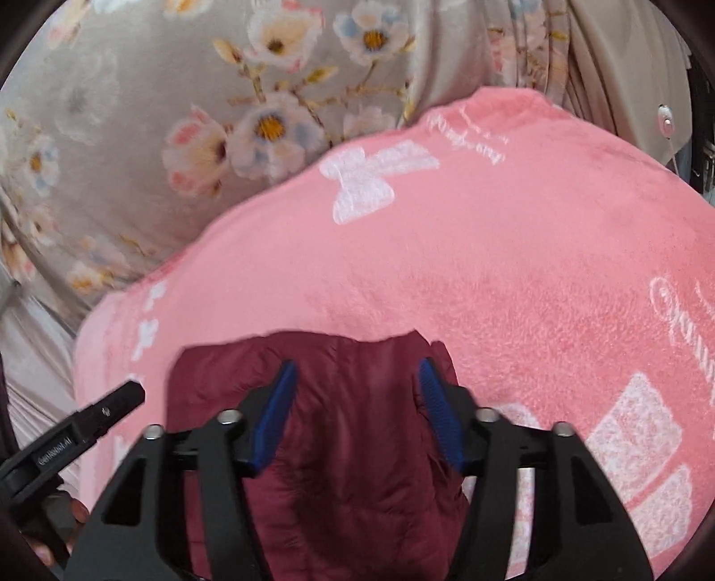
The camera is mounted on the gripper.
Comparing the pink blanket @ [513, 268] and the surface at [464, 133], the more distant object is the surface at [464, 133].
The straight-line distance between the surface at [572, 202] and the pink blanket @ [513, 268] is 5.8 inches.
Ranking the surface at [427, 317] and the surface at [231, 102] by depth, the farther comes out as the surface at [231, 102].
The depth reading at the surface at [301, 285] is 14.4 inches.
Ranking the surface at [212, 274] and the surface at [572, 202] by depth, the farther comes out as the surface at [212, 274].
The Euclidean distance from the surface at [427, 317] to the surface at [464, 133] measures 17.6 inches.
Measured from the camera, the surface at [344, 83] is 18.3 inches away.
